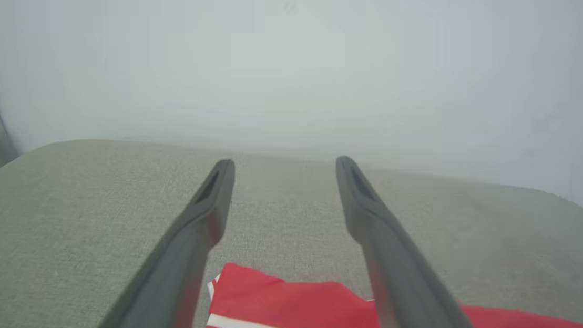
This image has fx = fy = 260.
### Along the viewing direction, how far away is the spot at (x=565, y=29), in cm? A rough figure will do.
54

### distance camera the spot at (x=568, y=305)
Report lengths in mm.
291

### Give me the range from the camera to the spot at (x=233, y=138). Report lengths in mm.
658

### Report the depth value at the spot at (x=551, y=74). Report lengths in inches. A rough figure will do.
23

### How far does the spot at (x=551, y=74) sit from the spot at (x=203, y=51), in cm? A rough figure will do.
85

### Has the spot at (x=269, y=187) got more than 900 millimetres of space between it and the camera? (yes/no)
no

